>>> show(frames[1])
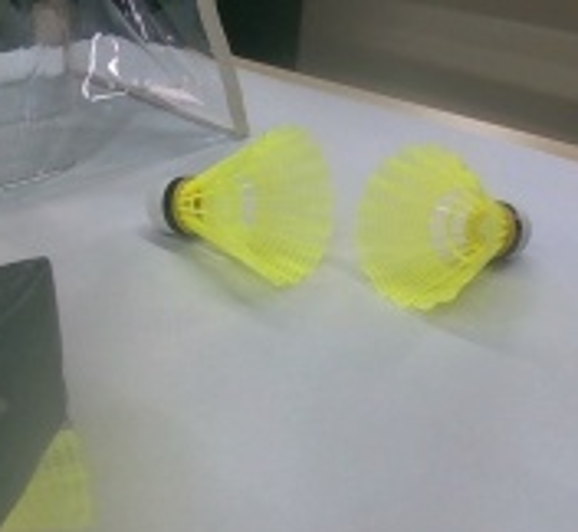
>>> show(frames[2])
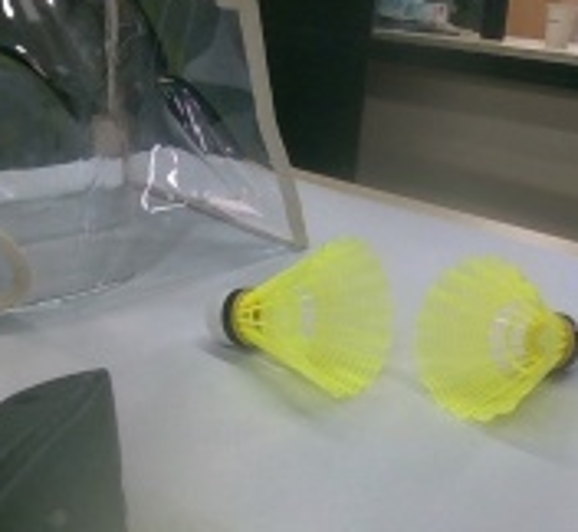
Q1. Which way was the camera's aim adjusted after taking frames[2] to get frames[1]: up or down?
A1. down

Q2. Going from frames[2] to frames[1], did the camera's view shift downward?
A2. yes

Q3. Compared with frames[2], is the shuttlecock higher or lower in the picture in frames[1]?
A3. higher

